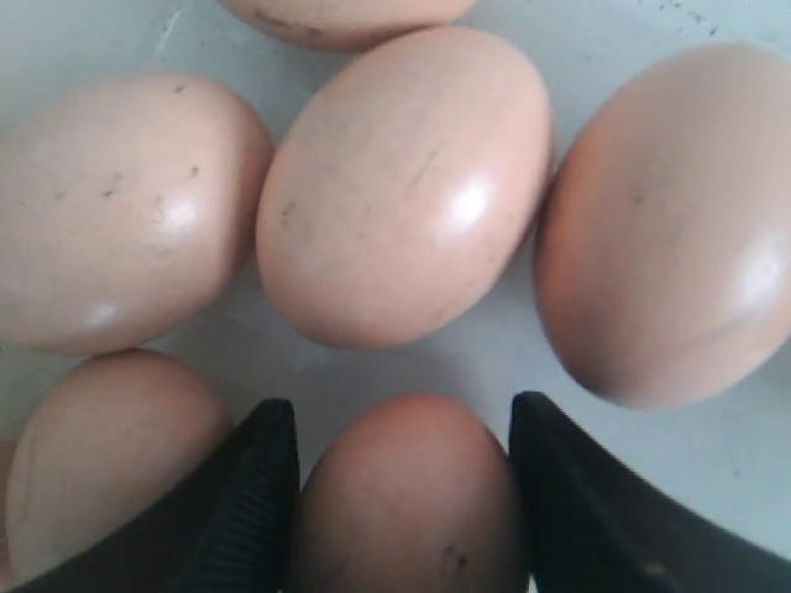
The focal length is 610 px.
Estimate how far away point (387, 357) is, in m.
0.135
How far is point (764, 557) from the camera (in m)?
0.065
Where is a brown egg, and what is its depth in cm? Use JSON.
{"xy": [663, 274], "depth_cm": 8.2}
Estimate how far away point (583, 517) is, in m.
0.080
